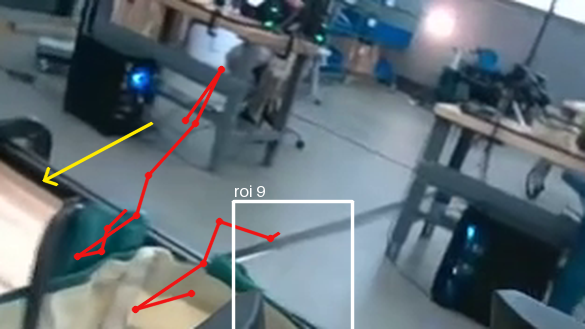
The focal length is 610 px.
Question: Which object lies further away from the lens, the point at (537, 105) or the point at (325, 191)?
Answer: The point at (325, 191).

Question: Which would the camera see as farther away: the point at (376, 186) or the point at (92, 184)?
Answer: The point at (376, 186).

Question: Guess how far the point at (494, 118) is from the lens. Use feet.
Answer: 9.6 ft.

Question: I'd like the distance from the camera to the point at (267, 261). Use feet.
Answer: 9.0 ft.

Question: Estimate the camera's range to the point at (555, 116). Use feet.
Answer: 10.8 ft.

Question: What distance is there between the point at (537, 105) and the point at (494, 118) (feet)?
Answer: 1.5 ft.

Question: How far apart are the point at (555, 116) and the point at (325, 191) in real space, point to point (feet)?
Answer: 4.9 ft.

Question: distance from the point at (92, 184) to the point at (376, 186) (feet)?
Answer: 7.3 ft.

